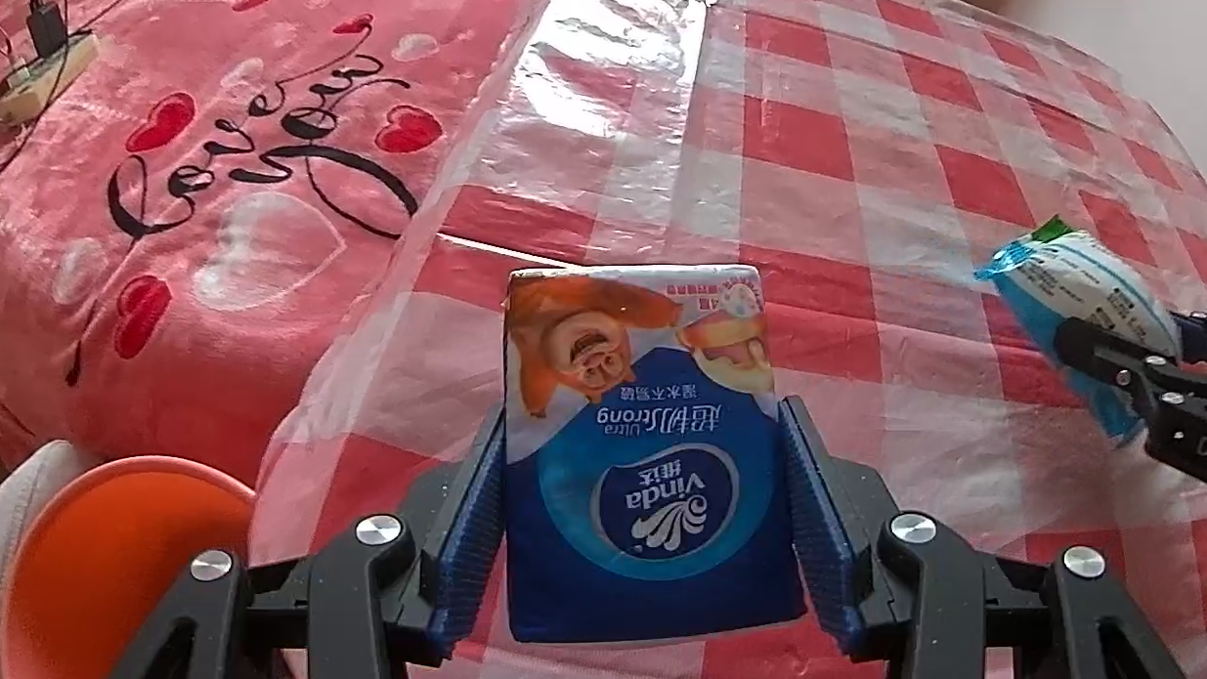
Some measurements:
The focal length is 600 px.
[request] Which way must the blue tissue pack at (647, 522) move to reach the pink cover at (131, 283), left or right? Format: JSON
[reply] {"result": "left"}
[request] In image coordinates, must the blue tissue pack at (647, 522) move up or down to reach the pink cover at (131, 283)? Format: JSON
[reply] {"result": "up"}
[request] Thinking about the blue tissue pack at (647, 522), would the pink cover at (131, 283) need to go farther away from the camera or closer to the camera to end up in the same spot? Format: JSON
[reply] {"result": "closer"}
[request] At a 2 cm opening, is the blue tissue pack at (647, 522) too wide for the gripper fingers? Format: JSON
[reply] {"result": true}
